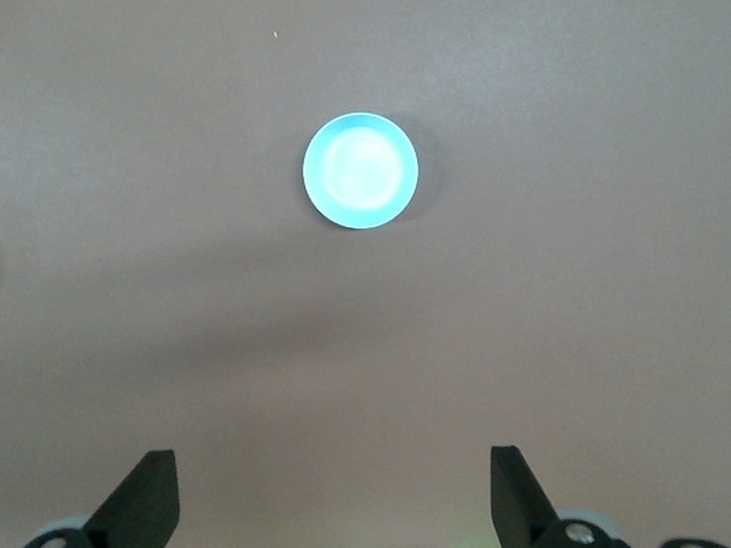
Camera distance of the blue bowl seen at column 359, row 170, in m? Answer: 0.584 meters or so.
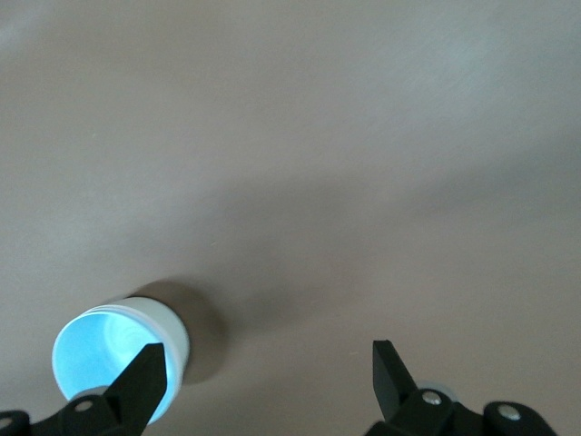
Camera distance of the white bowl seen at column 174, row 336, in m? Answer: 0.324 meters or so.
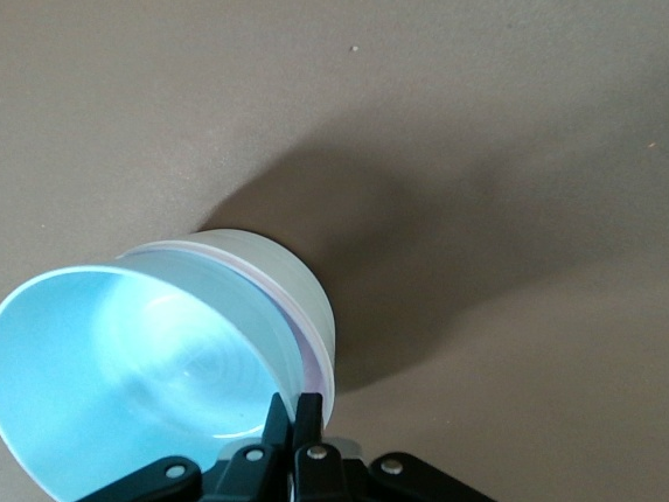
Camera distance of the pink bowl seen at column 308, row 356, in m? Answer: 0.164 meters or so.
